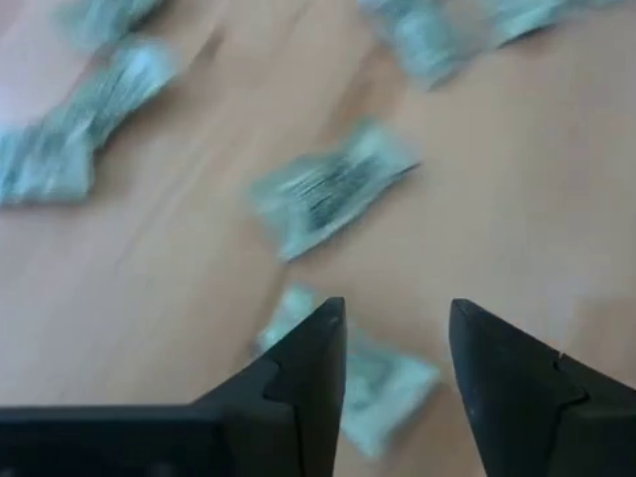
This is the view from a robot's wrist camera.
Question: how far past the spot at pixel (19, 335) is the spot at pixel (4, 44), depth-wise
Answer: I'd say 3.5 centimeters.

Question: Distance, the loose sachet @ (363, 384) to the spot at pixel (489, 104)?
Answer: Roughly 11.3 centimeters.

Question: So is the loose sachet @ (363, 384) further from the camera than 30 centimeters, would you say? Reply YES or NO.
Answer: NO

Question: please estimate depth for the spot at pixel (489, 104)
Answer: Around 15.9 centimeters.

